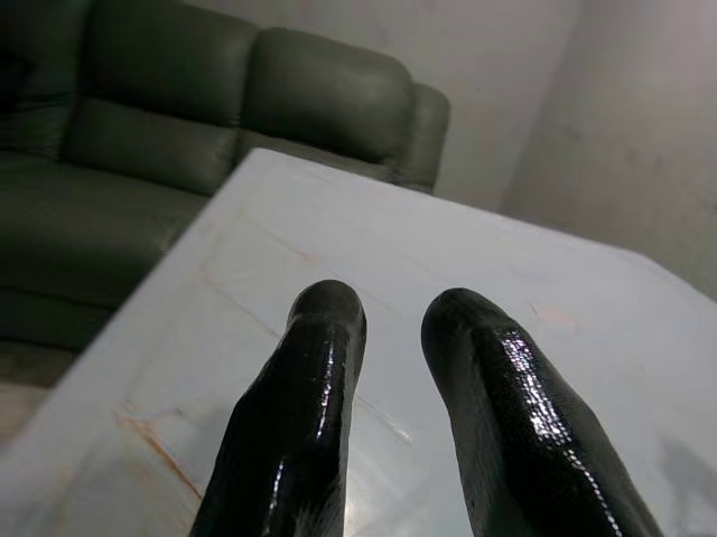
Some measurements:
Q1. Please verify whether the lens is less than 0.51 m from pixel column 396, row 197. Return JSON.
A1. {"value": false}

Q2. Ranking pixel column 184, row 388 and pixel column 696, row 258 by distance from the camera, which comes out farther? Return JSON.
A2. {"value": "pixel column 696, row 258"}

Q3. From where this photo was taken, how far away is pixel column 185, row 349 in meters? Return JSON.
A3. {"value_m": 0.282}

